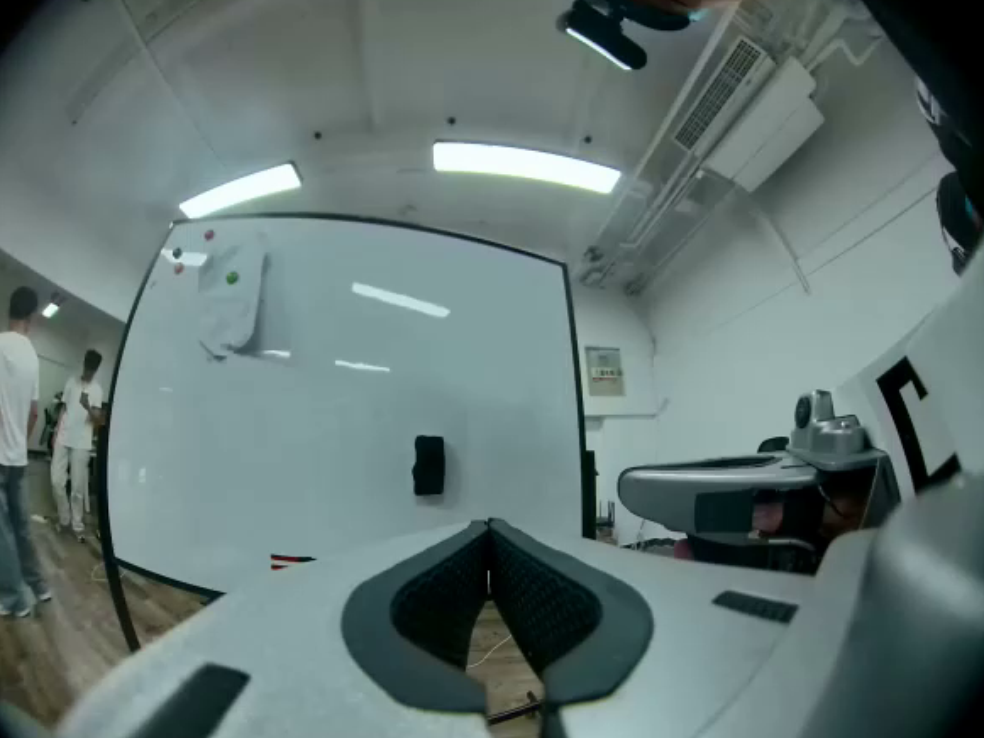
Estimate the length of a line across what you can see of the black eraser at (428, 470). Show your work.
Real size ≈ 11.5 cm
Edges: (428, 435), (428, 495)
Size in the image = 495 - 435 = 60 px
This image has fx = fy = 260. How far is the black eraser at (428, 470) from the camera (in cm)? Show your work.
Depth = focal length * real size / size in the image = 260 * 11.5 / 60 = 49.8 cm
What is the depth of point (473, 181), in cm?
186.2
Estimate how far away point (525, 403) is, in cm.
60.4
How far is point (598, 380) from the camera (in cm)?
275.7
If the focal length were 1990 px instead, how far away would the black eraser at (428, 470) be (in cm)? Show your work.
Depth = focal length * real size / size in the image = 1990 * 11.5 / 60 = 381.4 cm
